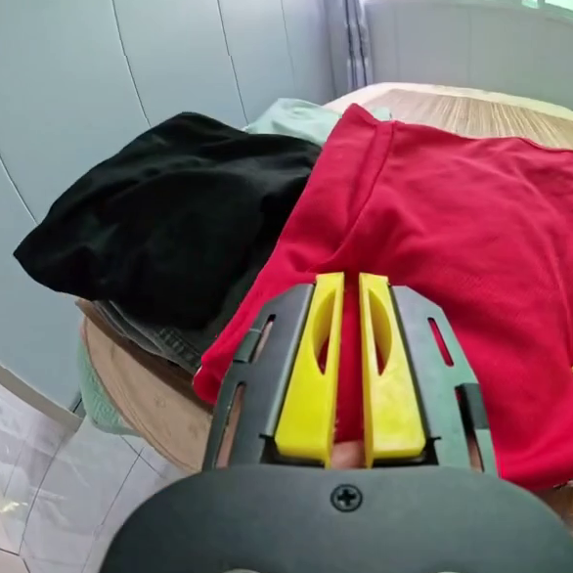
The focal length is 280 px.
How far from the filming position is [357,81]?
8.367 ft

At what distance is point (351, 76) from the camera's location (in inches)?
99.80

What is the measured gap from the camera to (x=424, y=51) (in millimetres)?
1901

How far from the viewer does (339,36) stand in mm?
2271

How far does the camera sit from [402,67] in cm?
218.8
